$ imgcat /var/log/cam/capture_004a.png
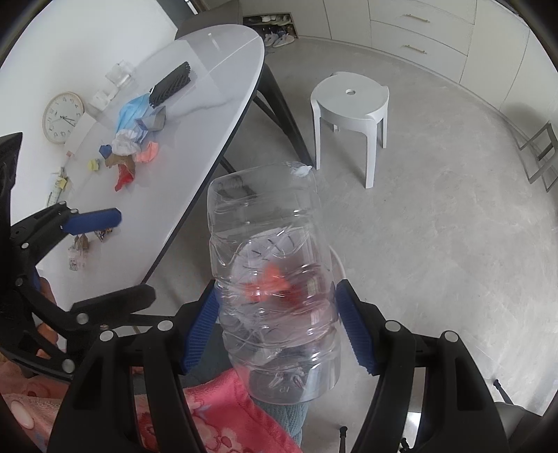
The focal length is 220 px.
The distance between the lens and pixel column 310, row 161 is 101.1 cm.
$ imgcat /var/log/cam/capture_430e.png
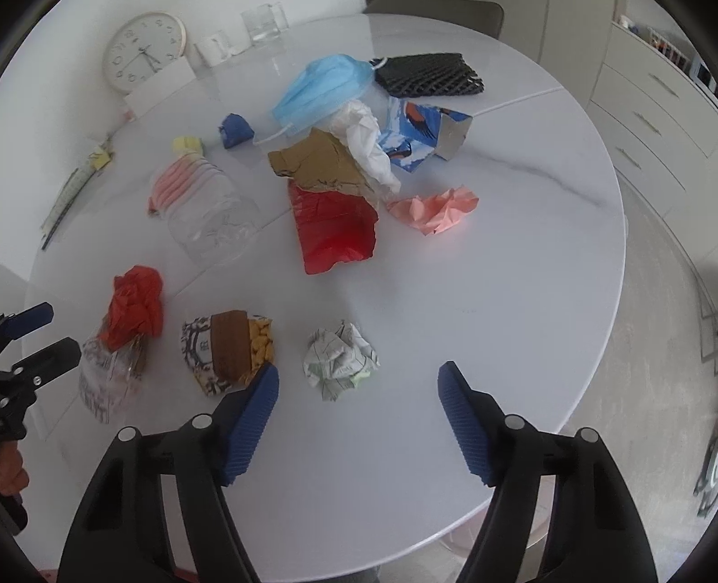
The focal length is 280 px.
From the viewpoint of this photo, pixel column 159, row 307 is 18.3 cm away.
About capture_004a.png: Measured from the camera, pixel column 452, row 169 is 84.0 cm away.
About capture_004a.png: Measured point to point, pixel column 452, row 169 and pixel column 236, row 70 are 114.0 cm apart.
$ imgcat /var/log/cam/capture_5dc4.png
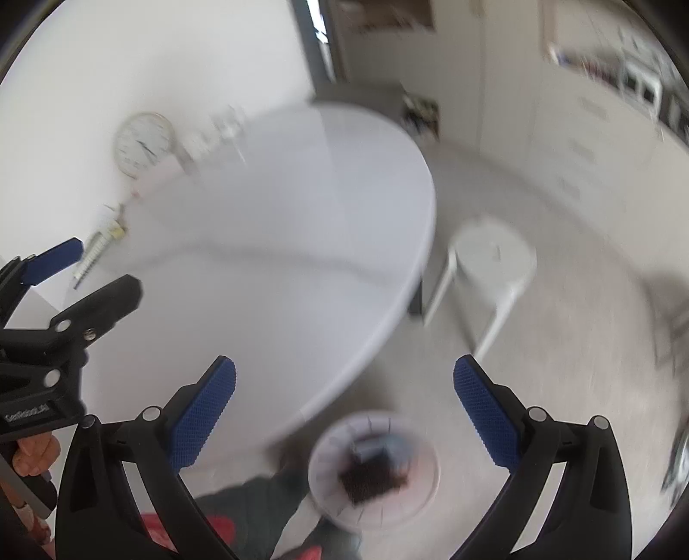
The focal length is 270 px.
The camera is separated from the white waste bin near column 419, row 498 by 39.1 cm.
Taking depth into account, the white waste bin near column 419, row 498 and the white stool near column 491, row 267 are 63.6 cm apart.
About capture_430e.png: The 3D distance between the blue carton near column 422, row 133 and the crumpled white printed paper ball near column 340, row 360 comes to 16.8 cm.
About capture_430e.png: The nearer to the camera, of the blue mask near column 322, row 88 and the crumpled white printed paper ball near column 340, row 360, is the crumpled white printed paper ball.
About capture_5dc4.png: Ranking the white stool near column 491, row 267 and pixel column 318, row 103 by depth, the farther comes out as pixel column 318, row 103.
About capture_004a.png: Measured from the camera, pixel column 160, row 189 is 29.6 cm away.
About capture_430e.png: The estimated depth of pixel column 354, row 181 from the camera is 14.6 cm.
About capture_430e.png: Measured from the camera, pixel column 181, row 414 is 15.5 cm away.
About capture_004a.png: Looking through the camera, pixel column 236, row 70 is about 34.0 cm away.
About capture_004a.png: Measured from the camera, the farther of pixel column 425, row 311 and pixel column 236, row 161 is pixel column 236, row 161.
